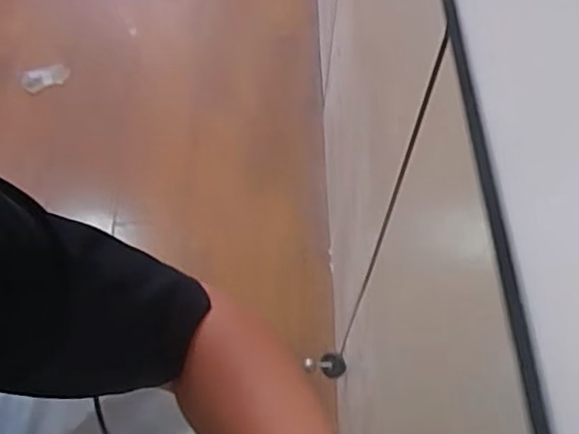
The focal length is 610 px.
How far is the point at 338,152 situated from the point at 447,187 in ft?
0.982

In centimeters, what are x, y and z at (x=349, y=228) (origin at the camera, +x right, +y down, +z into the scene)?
(11.9, 2.2, 120.4)

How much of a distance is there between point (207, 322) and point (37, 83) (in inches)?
51.04

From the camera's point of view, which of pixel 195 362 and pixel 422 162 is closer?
pixel 195 362

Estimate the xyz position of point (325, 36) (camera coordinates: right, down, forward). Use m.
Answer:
(0.086, -0.435, 1.472)

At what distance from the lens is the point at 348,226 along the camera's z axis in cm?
121.3

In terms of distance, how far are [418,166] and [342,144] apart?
0.842 feet

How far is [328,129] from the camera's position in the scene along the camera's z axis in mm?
1283

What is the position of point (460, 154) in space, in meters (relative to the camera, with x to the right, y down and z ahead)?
(0.287, -0.104, 1.024)

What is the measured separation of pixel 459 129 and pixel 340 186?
1.011 feet

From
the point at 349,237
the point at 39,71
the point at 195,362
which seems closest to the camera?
the point at 195,362

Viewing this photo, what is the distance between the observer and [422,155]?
103.2 centimetres

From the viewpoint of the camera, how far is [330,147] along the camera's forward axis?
4.194 feet

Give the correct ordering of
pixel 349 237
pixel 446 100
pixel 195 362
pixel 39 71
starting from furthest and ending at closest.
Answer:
1. pixel 39 71
2. pixel 349 237
3. pixel 446 100
4. pixel 195 362

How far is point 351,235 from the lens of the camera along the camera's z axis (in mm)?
1181

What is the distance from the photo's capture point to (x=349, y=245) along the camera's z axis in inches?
45.51

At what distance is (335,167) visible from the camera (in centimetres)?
126.6

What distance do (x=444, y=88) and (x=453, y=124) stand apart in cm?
6.4

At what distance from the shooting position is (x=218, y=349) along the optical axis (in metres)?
0.366

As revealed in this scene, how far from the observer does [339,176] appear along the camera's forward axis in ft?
4.122

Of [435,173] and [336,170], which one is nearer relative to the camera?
[435,173]

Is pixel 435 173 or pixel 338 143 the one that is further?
pixel 338 143

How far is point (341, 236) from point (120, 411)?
0.678m
